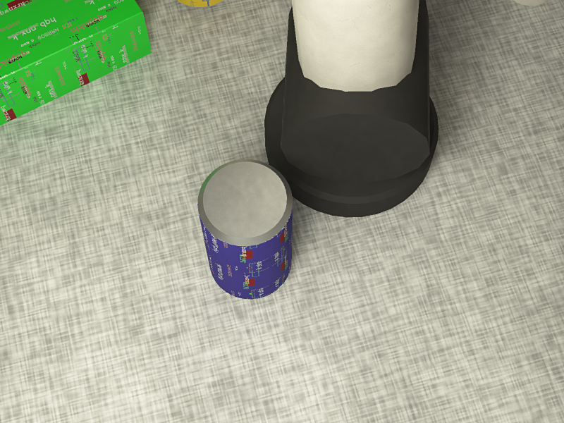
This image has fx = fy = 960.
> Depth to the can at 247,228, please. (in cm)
Approx. 65.3 cm
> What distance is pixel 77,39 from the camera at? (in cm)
Approx. 78.7 cm
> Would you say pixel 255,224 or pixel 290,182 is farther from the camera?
Pixel 290,182
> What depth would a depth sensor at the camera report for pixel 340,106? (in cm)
Approx. 65.8 cm
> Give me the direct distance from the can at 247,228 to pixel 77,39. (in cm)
Approx. 24.9 cm
